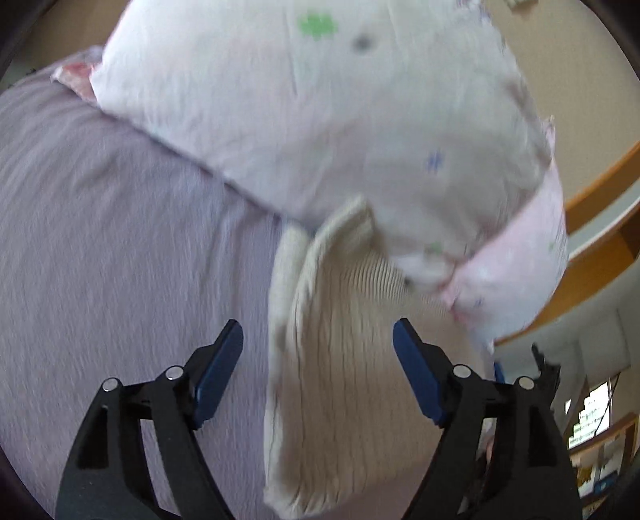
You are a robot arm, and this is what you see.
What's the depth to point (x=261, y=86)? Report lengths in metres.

The camera is 0.114m from point (x=261, y=86).

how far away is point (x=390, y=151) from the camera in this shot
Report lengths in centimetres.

I'd estimate 15.6cm.

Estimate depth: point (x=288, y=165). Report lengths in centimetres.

That's 15.7cm.

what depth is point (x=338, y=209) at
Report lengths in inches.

Maybe 7.6in.

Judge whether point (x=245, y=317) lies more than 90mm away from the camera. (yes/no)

Yes.

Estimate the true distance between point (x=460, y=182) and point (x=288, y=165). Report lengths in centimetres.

That's roughly 15.2cm.

